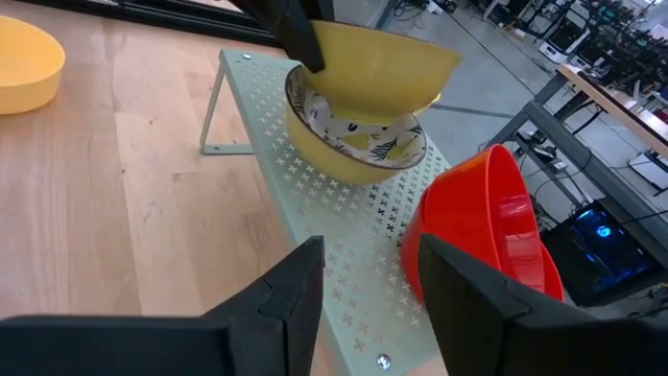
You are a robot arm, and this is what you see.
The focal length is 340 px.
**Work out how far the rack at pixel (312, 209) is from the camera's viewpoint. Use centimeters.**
25.0 cm.

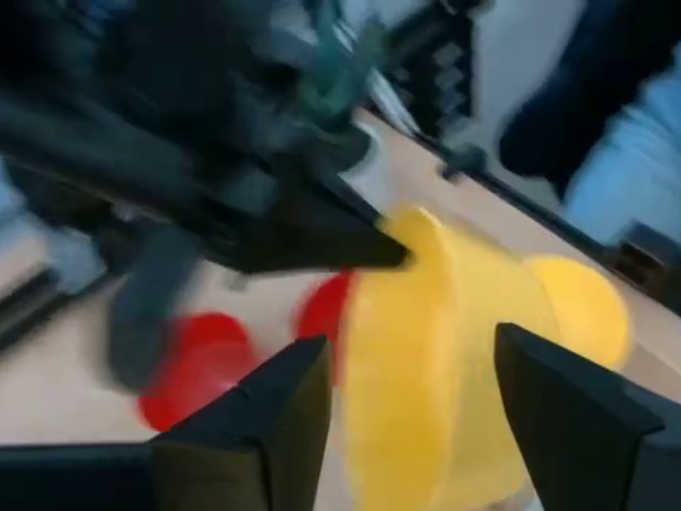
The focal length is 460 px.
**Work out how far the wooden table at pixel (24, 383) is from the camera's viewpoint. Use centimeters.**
52.3 cm.

